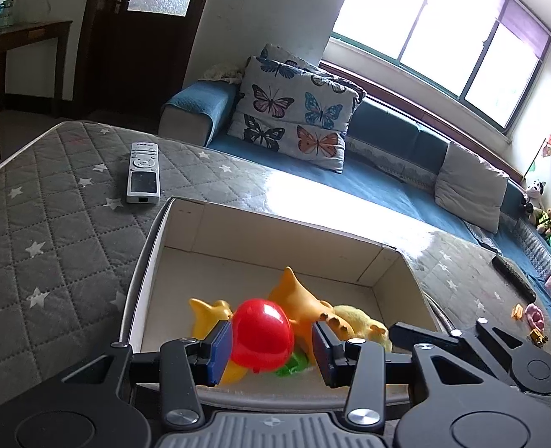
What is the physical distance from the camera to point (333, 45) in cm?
211.2

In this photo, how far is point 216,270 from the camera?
0.320 m

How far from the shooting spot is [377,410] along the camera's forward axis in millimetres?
60

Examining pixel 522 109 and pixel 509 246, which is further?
pixel 522 109

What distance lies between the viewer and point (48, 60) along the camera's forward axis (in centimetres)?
162.0

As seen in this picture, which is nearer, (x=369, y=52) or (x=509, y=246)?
(x=509, y=246)

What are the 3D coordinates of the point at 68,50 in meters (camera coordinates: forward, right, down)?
(1.616, -1.470, -1.297)

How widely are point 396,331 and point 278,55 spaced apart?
165.5 centimetres

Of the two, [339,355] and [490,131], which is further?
[490,131]

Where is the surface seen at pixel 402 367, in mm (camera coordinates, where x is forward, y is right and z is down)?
(88, 42, 46)

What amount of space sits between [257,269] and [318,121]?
1.338 metres

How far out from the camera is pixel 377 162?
1827mm

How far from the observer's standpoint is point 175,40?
1.777 meters

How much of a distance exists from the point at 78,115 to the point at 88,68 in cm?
36.3

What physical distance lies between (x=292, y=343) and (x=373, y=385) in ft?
0.518

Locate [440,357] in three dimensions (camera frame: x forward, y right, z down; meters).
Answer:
(0.079, 0.051, 0.040)

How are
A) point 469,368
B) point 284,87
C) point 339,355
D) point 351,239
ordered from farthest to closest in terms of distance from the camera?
point 284,87
point 351,239
point 339,355
point 469,368

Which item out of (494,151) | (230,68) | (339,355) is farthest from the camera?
(494,151)

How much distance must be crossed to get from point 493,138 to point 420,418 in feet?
10.425

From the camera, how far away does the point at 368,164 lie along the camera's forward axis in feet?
6.008

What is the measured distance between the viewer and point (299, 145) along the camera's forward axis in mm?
1507

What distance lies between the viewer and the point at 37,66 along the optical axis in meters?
1.631

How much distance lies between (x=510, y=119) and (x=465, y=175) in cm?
141.0
